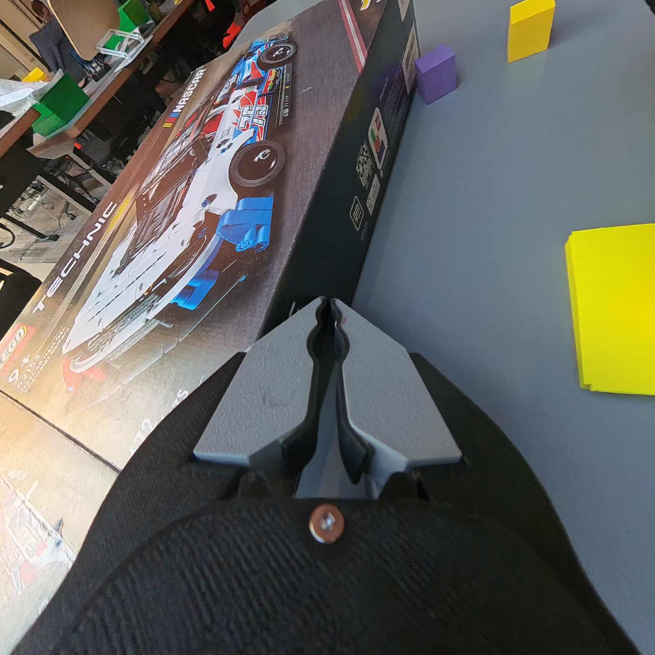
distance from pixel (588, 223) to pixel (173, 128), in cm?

About 35.9 centimeters, straight-line.

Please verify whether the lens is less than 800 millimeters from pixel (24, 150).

No

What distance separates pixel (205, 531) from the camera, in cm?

The camera is 4.9 centimeters from pixel (205, 531).

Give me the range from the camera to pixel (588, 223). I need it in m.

About 0.146 meters from the camera.

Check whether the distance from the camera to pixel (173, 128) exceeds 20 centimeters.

Yes

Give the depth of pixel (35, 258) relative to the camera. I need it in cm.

Roughly 306.1 centimeters.

